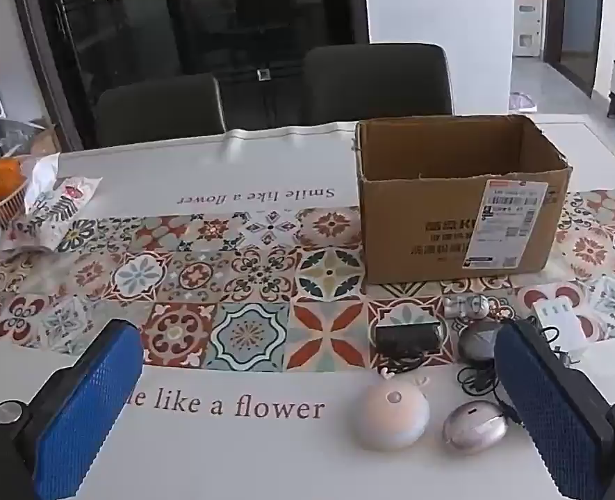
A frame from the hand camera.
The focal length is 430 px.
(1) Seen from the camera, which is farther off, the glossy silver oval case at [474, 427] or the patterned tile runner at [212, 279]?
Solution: the patterned tile runner
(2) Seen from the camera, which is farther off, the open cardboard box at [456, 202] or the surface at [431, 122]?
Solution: the surface at [431, 122]
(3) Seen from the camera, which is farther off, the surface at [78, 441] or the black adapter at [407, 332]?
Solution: the black adapter at [407, 332]
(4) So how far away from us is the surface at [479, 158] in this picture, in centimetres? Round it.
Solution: about 54 centimetres
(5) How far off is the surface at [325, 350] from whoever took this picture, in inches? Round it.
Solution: about 18 inches
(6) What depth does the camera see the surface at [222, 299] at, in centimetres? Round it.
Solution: about 54 centimetres
